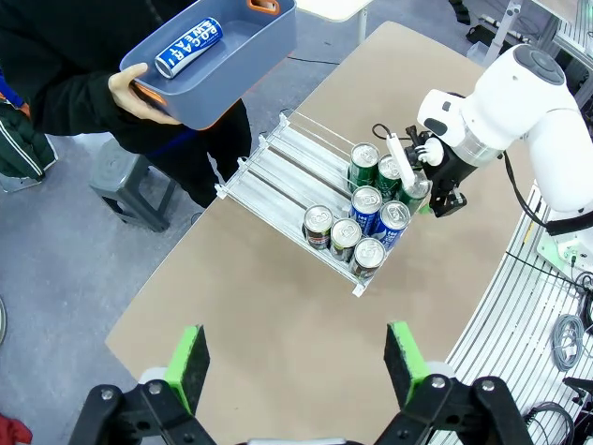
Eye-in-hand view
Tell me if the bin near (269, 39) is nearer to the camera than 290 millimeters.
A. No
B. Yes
A.
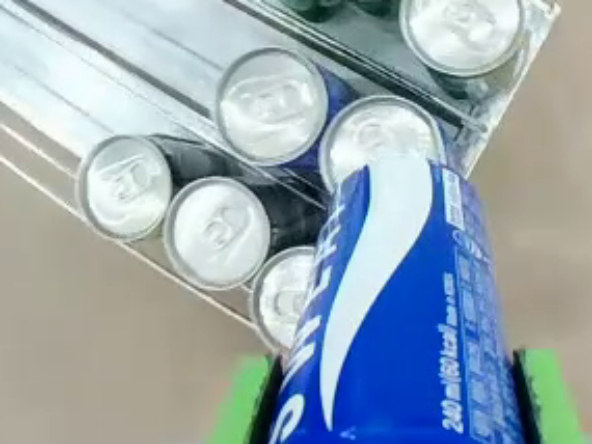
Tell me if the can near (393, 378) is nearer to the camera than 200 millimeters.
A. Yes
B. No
A.
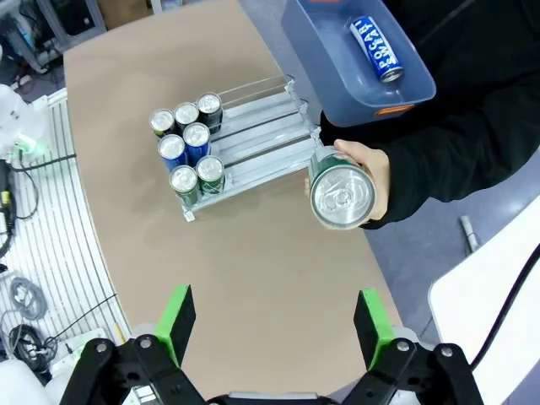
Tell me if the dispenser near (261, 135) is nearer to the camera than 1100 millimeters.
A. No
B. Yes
B.
